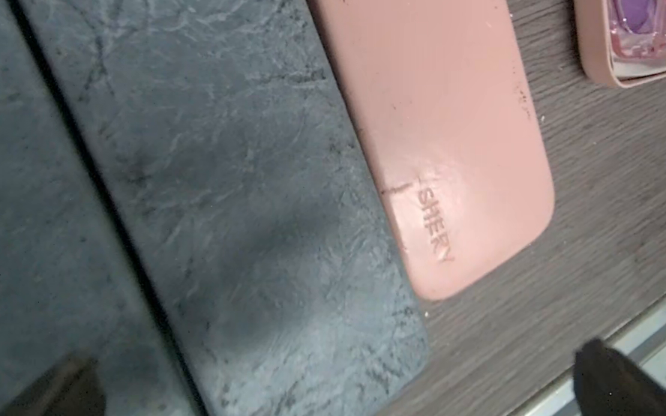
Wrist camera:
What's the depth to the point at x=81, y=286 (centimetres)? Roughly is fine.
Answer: 12 cm, roughly.
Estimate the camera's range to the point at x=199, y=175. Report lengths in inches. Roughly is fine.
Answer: It's 5 in away.
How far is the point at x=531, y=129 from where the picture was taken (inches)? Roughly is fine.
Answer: Looks like 7 in.
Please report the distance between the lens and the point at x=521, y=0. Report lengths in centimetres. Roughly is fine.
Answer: The camera is 20 cm from the point at x=521, y=0.
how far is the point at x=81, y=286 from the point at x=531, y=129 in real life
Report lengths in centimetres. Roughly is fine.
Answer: I get 14 cm.
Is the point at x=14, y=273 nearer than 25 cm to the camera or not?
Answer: yes
